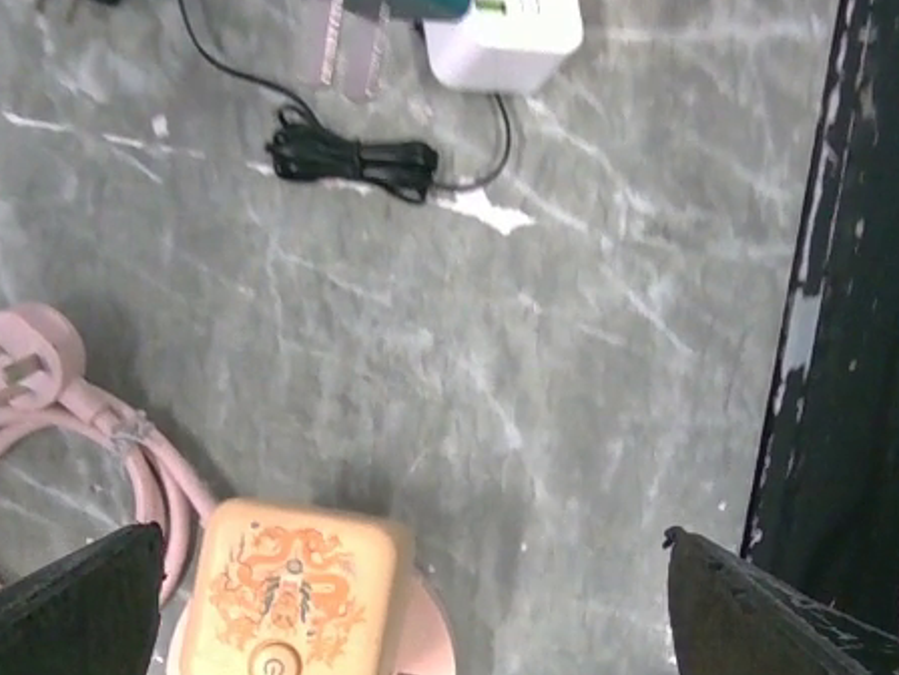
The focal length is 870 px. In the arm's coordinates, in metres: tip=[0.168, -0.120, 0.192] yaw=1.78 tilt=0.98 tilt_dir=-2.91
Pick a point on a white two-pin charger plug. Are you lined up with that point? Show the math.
White two-pin charger plug: at (502, 49)
Where the gripper would land if lowered straight down: (448, 529)
Gap right in the image: about 0.018 m
Gap up in the image: about 0.169 m
Image right, in the arm's axes = (cos(yaw), sin(yaw)) = (cos(1.78), sin(1.78)) = (-0.208, 0.978)
Image up, in the arm's axes = (-sin(yaw), cos(yaw)) = (-0.978, -0.208)
Move = gap right * image right + gap up * image up = 0.018 * (-0.208, 0.978) + 0.169 * (-0.978, -0.208) = (-0.169, -0.018) m
Target = tip + move = (0.168, -0.120) + (-0.169, -0.018) = (-0.001, -0.138) m
Length of the move = sqrt((-0.169)^2 + (-0.018)^2) = 0.170 m
Lined up (within 0.02 m)? 0.170 >= 0.02, so no
